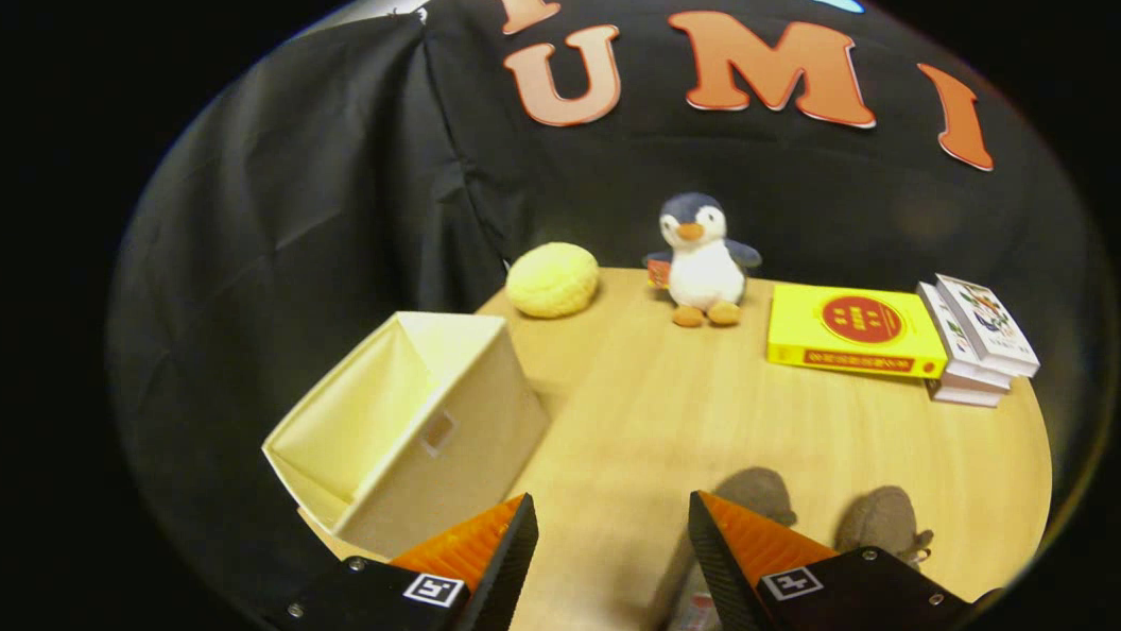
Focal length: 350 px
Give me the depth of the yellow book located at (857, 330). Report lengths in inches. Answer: 15.3 in
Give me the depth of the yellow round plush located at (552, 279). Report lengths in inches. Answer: 22.0 in
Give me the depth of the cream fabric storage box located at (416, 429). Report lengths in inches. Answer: 8.7 in
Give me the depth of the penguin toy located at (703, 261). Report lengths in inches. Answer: 19.6 in
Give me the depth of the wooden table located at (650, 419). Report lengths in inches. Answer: 16.1 in
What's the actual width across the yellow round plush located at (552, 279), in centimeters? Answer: 16.0 cm
